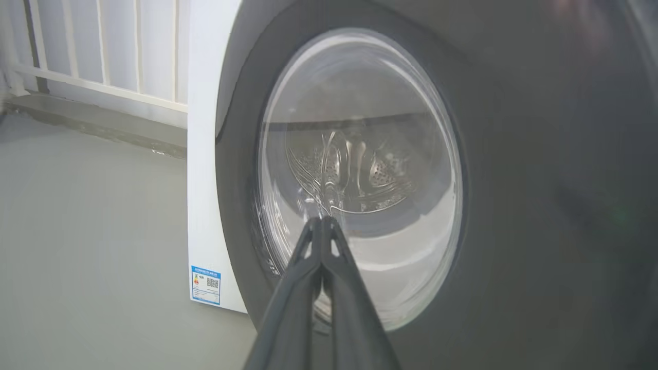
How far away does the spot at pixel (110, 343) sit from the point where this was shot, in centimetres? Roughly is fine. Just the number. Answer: 49
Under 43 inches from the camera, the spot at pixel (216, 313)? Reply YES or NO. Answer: YES
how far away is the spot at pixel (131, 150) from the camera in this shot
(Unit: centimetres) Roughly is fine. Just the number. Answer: 114
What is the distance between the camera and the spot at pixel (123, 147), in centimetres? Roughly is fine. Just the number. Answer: 113
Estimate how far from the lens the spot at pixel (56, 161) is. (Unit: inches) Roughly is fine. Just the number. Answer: 36
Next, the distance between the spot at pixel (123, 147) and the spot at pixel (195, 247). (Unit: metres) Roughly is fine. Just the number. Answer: 0.94
